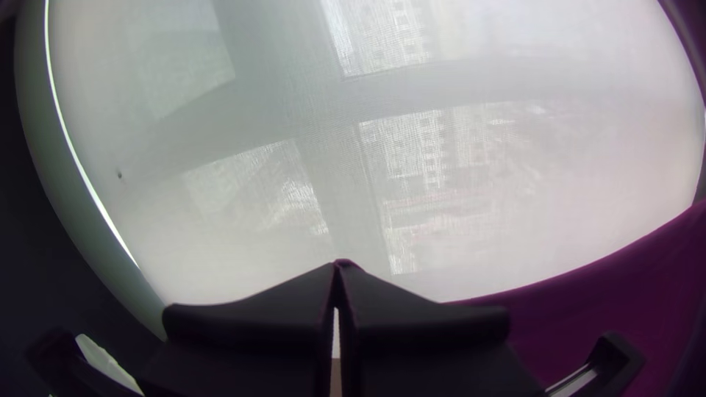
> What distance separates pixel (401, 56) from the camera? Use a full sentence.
The range from the camera to pixel (401, 56) is 23.4cm.
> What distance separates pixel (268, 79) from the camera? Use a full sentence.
The range from the camera to pixel (268, 79) is 25.5cm.
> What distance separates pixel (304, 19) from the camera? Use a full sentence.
The range from the camera to pixel (304, 19) is 21.7cm.
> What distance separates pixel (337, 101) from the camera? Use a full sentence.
The range from the camera to pixel (337, 101) is 26.7cm.
